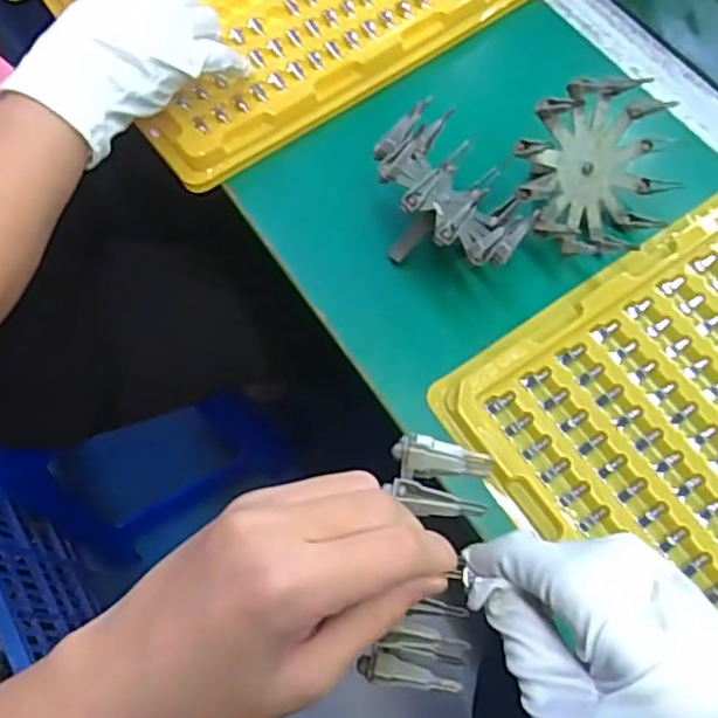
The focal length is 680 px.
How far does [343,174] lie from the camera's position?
1.618ft

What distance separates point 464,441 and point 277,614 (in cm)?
21.3

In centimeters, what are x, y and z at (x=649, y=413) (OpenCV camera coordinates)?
(16.9, 3.2, 39.6)

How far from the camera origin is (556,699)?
0.222 meters

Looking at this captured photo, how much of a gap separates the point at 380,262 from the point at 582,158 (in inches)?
5.86

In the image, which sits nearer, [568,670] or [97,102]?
[568,670]

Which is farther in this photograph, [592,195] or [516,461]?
[592,195]

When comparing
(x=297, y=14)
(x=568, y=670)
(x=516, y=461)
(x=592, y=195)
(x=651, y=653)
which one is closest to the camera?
(x=651, y=653)

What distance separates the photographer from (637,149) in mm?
437

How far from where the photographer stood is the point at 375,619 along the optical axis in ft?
0.782

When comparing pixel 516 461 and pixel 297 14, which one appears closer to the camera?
pixel 516 461

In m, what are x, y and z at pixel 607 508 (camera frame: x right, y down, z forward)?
(0.138, 0.083, 0.379)

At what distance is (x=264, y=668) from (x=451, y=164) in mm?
337

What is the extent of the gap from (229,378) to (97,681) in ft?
1.437

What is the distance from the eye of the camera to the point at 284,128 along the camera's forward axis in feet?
1.571

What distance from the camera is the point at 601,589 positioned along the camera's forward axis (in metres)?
0.212

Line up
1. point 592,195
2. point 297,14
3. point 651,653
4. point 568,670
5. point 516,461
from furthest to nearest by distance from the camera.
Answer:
point 297,14, point 592,195, point 516,461, point 568,670, point 651,653

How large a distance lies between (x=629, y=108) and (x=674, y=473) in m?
0.223

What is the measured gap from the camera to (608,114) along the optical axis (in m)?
0.417

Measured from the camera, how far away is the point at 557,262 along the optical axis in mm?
449

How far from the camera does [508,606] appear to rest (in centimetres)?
23.9

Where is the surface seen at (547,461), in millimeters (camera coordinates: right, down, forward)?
(109, 59, 395)
